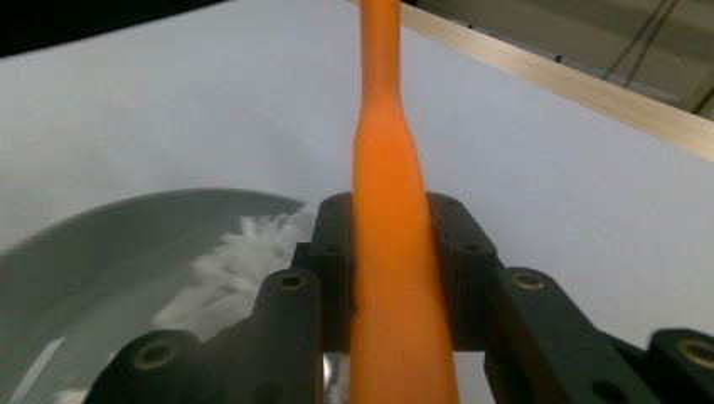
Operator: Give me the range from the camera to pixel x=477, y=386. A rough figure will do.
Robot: 13 centimeters
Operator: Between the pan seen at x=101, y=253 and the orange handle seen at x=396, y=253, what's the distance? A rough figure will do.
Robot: 15 centimeters
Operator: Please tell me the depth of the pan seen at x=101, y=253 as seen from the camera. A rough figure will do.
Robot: 17 centimeters
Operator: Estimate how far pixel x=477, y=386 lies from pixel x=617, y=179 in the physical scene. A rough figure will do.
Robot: 17 centimeters
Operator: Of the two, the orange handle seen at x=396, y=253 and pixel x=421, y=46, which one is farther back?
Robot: pixel x=421, y=46
